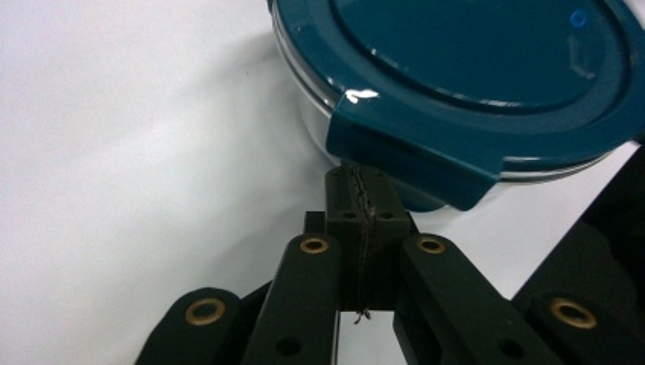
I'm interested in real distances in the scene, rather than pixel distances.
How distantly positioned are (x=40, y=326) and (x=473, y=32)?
19.2 centimetres

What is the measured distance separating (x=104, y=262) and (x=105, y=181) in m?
0.039

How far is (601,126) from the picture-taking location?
0.108 meters

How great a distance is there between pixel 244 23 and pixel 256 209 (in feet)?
0.425

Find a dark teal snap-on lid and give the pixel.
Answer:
(486, 76)

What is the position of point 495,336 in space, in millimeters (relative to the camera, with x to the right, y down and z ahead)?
(26, 23, 49)

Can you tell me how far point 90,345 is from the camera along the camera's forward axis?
120mm

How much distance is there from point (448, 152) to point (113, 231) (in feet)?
0.450

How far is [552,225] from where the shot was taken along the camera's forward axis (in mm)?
162

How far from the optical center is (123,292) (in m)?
0.130

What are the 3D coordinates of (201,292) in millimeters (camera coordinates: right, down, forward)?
(-23, 21, 63)

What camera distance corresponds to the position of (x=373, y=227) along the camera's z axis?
78 mm

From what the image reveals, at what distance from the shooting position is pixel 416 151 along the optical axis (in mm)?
86

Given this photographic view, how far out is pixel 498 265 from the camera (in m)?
0.150

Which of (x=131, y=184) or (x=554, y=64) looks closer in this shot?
(x=554, y=64)

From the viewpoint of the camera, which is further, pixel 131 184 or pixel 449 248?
pixel 131 184

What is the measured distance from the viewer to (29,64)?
0.585 ft

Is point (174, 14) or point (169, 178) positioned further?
point (174, 14)
